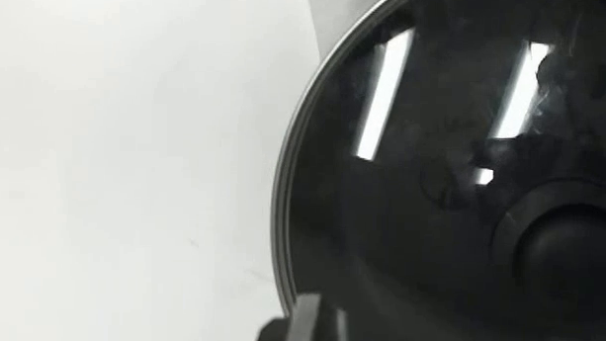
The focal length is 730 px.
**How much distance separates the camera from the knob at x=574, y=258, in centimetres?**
26.3 centimetres.

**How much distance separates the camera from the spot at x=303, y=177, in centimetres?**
33.7 centimetres.

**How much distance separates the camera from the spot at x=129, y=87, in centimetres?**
46.5 centimetres.

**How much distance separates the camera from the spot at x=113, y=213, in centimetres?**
47.6 centimetres.

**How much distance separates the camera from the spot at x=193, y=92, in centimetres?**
45.6 centimetres.

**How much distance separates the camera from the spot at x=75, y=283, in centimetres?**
48.7 centimetres.

